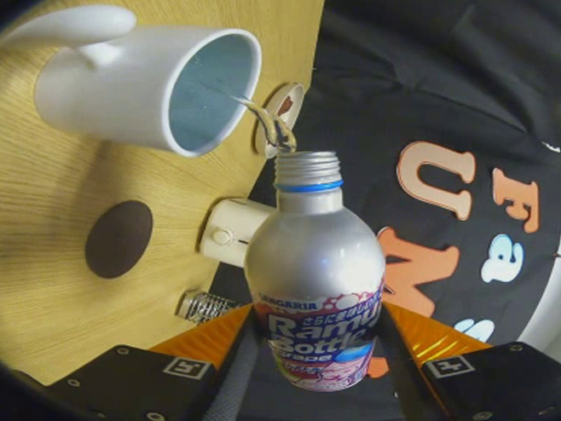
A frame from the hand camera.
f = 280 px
Putting the silver bottle located at (314, 262) into the spot the white cup currently occupies means moving it which way in the image, right or left? -> left
If only the right half of the picture were kept, would the white cup be cropped out? -> yes
